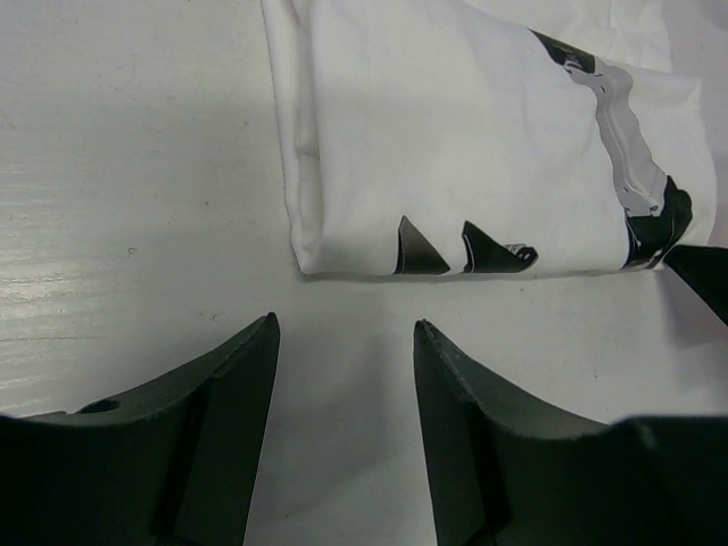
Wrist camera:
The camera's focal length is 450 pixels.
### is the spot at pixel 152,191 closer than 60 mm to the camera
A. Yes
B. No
B

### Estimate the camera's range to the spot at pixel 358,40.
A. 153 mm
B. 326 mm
A

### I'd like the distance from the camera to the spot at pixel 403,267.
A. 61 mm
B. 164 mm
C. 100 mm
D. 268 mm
B

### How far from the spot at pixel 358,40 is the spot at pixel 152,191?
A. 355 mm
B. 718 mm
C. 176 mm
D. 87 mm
D

